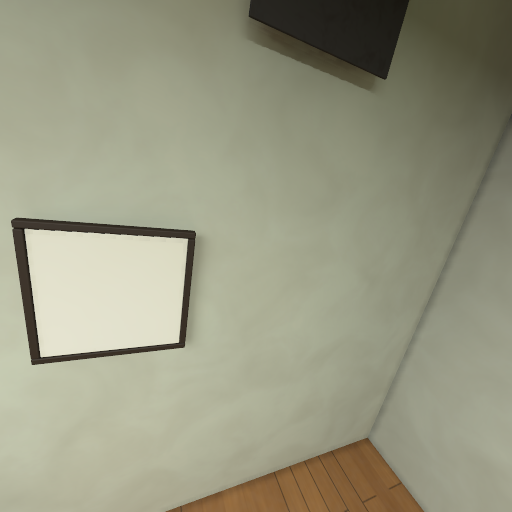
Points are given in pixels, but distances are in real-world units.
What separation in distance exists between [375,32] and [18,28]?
940 mm

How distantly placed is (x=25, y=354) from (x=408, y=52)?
1710 millimetres

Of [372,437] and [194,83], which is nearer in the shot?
[194,83]

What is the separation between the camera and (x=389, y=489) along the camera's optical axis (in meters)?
1.64

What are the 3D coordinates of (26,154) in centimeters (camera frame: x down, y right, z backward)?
(-26.0, -58.7, -62.4)

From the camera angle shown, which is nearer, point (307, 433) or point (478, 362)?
point (478, 362)

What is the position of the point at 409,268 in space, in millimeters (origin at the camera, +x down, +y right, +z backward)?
(71, 870, -1383)

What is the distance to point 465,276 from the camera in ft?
4.58

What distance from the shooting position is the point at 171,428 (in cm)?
114.5

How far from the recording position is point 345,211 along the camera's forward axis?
106.9cm

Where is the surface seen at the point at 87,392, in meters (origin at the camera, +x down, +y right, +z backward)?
(0.516, -0.636, -0.922)

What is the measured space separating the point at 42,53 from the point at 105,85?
130mm

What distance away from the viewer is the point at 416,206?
4.015ft

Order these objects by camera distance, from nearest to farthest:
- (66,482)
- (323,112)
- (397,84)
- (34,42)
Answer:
1. (34,42)
2. (323,112)
3. (397,84)
4. (66,482)

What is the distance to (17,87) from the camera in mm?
577

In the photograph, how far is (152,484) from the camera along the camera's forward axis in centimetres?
123.3

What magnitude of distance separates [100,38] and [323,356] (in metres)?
1.55

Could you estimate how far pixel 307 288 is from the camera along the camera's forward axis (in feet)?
3.77

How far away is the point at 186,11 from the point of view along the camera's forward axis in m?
0.64

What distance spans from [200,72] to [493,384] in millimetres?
1922

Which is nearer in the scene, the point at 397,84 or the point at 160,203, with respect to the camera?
the point at 160,203

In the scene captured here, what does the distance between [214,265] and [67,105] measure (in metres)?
0.61

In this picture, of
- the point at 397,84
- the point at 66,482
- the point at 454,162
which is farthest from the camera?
the point at 454,162
